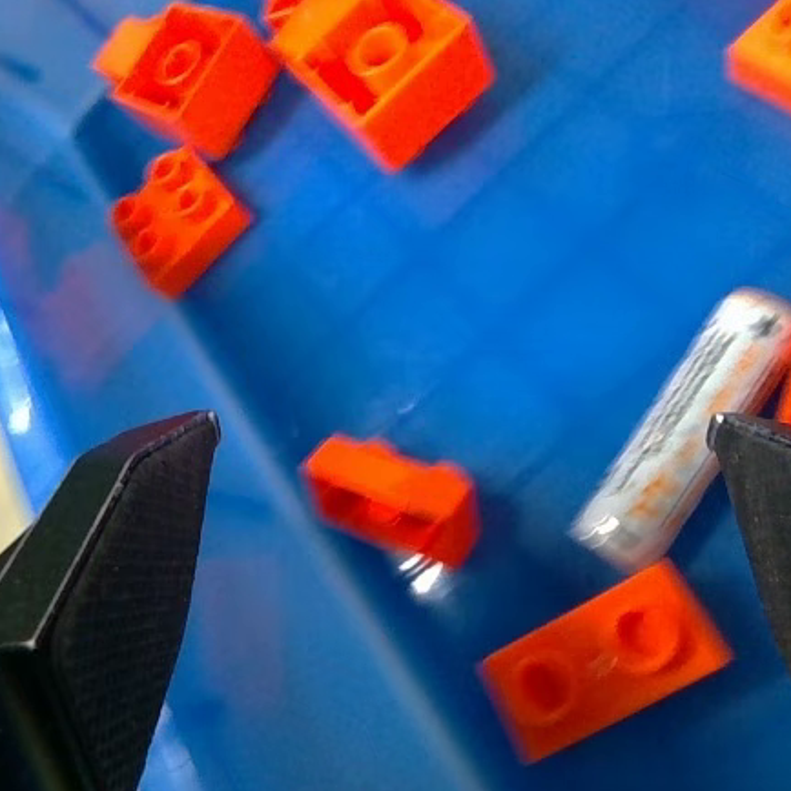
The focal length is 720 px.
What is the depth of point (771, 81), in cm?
13.3
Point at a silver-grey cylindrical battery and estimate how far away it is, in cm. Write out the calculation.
Pixel: (691, 421)
Edges: (605, 557), (777, 297)
Size in pixels = sqrt((777 - 605)**2 + (557 - 297)**2) = 312 px
Actual size ~ 5.1 cm
Distance = focal length * actual size / size in pixels = 720 * 5.1 / 312 = 11.8 cm
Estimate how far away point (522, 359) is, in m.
0.14
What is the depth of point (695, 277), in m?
0.13
